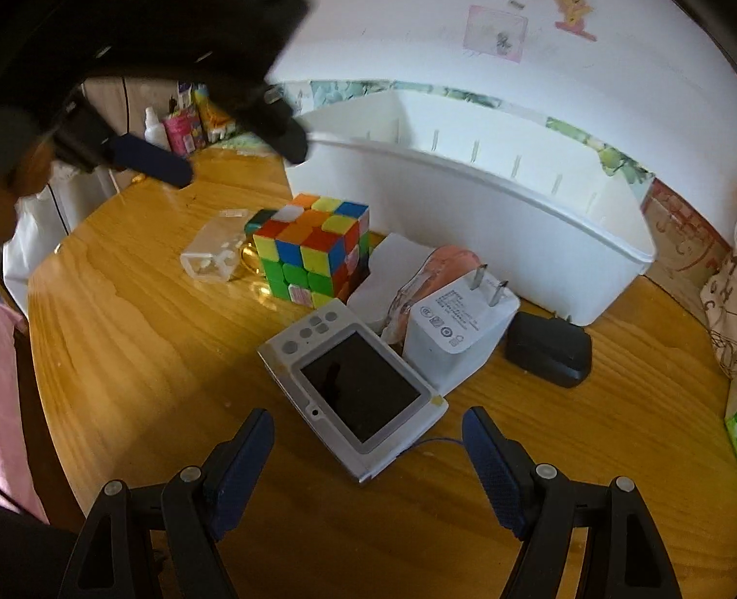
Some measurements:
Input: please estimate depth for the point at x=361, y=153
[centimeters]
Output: Roughly 19.6cm from the viewpoint.
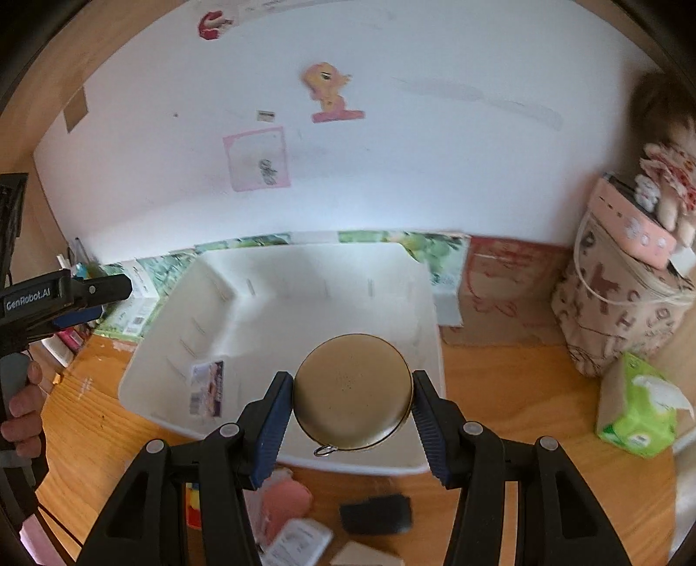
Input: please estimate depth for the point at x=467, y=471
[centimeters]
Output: Roughly 6.0cm from the viewpoint.
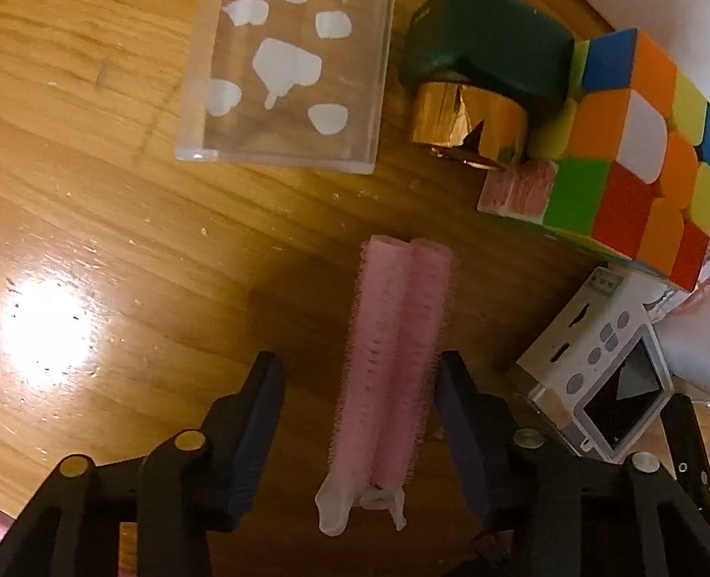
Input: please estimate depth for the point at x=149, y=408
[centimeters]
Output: Roughly 12.4cm from the viewpoint.
